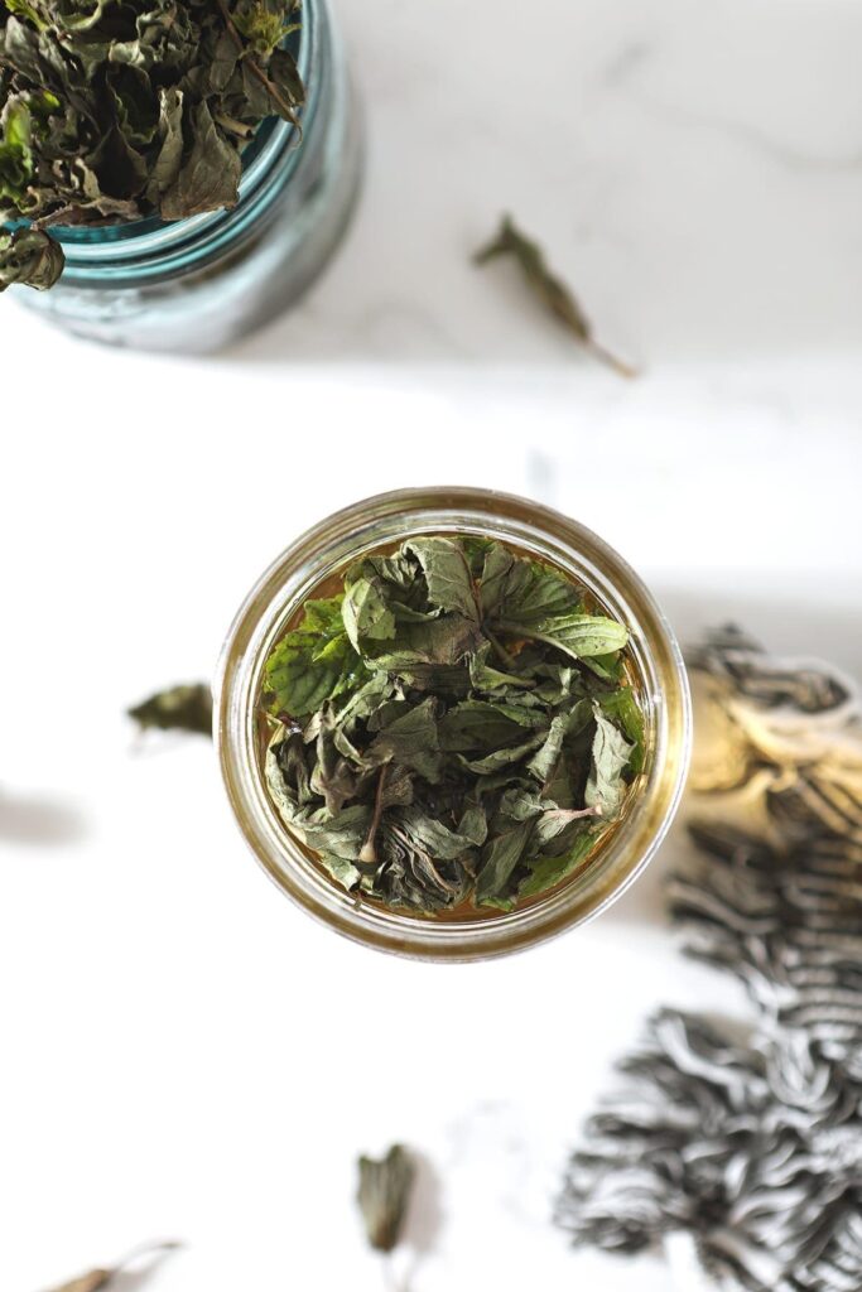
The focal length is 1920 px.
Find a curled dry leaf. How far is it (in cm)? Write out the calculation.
Location: (548, 289)
Endpoints: (497, 231), (627, 376)
Apparent size = √((627 − 497)² + (376 − 231)²) = 195 px
Actual size ≈ 4.1 cm
Distance = focal length × actual size / apparent size = 1920 × 4.1 / 195 = 40.4 cm
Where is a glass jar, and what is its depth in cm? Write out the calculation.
Location: (537, 543)
Endpoints: (261, 578), (649, 857)
Apparent size = √((649 − 261)² + (857 − 578)²) = 478 px
Actual size ≈ 8.6 cm
Distance = focal length × actual size / apparent size = 1920 × 8.6 / 478 = 34.5 cm
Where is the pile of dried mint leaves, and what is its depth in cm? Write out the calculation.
Location: (451, 728)
Endpoints: (268, 785), (625, 670)
Apparent size = √((625 − 268)² + (785 − 670)²) = 375 px
Actual size ≈ 6.3 cm
Distance = focal length × actual size / apparent size = 1920 × 6.3 / 375 = 32.3 cm
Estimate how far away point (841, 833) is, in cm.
40.9
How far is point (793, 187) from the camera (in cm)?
40.7
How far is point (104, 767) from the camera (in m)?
0.405
